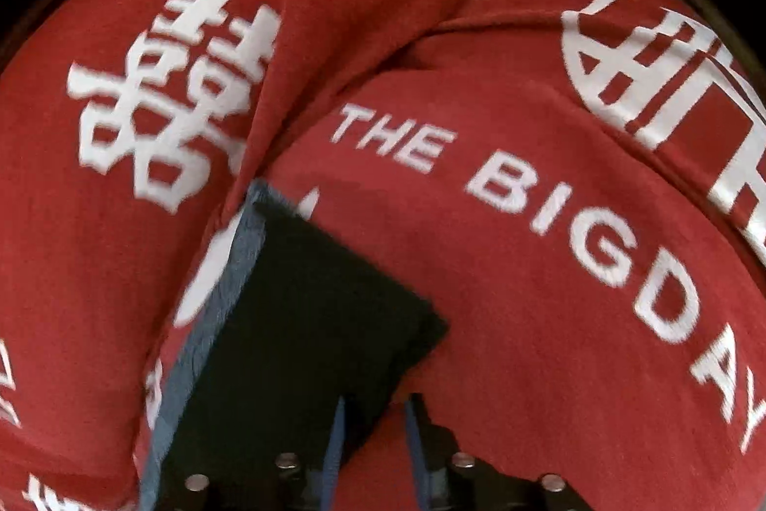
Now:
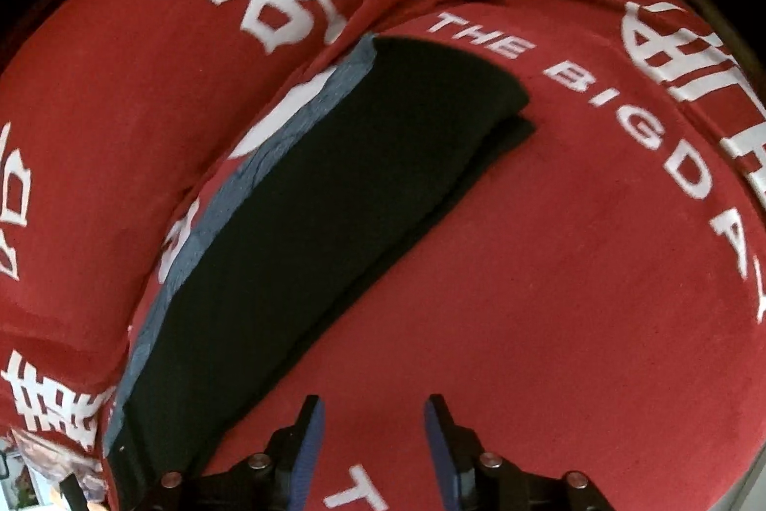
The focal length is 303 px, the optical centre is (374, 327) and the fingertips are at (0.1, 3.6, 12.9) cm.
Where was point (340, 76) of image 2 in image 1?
[240, 246]
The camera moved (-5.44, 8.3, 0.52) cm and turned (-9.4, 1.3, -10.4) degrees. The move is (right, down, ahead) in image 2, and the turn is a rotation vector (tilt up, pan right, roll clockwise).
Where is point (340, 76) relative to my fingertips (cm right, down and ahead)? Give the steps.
In image 1: (240, 246)
Lens distortion: large, but it has little effect on this depth
Without the rotation = (240, 246) rotated by (9.4, -1.3, 10.4) degrees = (245, 163)
Shift in x = 245 − 340 = -95 px
Pixels from centre = 245 − 374 = -129 px
Depth = (focal length × move right − pixels from centre × move ahead) ÷ shift = (303 × (-5.44) − (-129) × 0.52) ÷ (-95) = (-1648.32 − (-67.08)) ÷ (-95) = -1581.24 ÷ (-95) = 16.6 cm
Right of the camera ≈ -2.5 cm
Down from the camera ≈ -18.8 cm
Offset = (right, down, depth) − fingertips = (-2.5, -18.8, 16.6) − (0.1, 3.6, 12.9) = (-2.6, -22.4, 3.7) cm
Is that point where the fingertips would close? no
